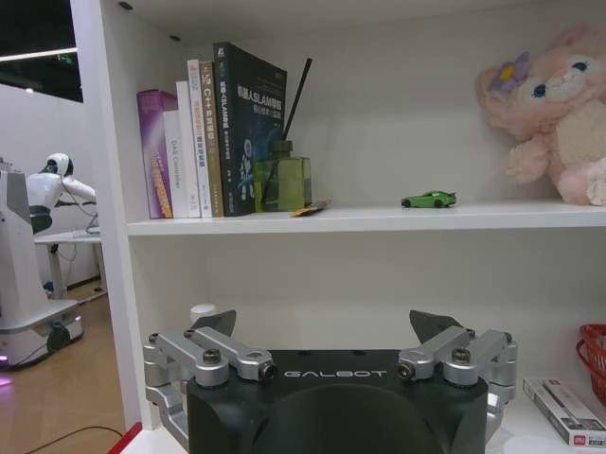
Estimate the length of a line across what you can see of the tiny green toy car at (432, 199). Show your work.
Physical size ≈ 7.8 cm
Endpoints: (402, 199), (455, 199)
Apparent size = 455 − 402 = 53 px
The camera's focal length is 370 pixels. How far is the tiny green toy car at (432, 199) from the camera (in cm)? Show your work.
Distance from the camera = focal length × physical size / apparent size = 370 × 7.8 / 53 = 54.5 cm
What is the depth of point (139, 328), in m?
0.590
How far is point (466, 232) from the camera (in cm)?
69.2
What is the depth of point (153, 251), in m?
0.630
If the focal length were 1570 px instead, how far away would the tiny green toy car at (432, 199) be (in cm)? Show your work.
Distance from the camera = focal length × physical size / apparent size = 1570 × 7.8 / 53 = 231.1 cm
